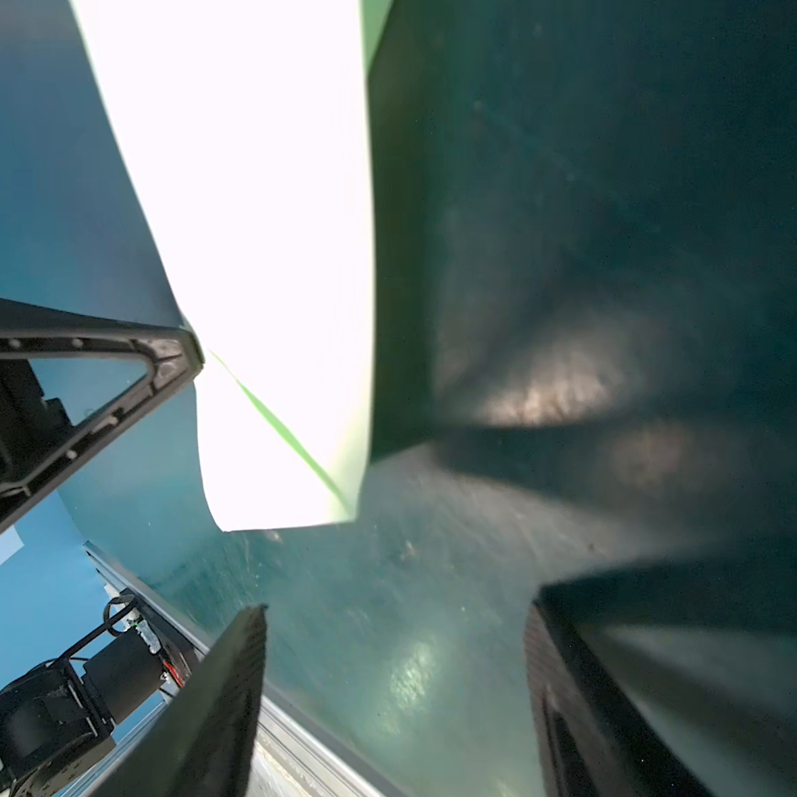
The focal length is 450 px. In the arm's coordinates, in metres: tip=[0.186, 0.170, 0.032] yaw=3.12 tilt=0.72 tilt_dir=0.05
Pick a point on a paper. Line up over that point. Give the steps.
Paper: pixel (232, 82)
Going straight down, the gripper lands at: (439, 560)
Gap right in the picture ≈ -0.047 m
Gap up in the picture ≈ 0.093 m
Picture right, in the arm's axes = (cos(yaw), sin(yaw)) = (cos(3.12), sin(3.12)) = (-1.000, 0.022)
Picture up, in the arm's axes = (-sin(yaw), cos(yaw)) = (-0.022, -1.000)
Move = gap right × picture right + gap up × picture up = -0.047 × (-1.000, 0.022) + 0.093 × (-0.022, -1.000) = (0.045, -0.094) m
Target = tip + move = (0.186, 0.170) + (0.045, -0.094) = (0.231, 0.076) m
Length of the move = √(0.045² + (-0.094)²) = 0.104 m
Already lined up (within 0.02 m)? 0.104 ≥ 0.02, so no
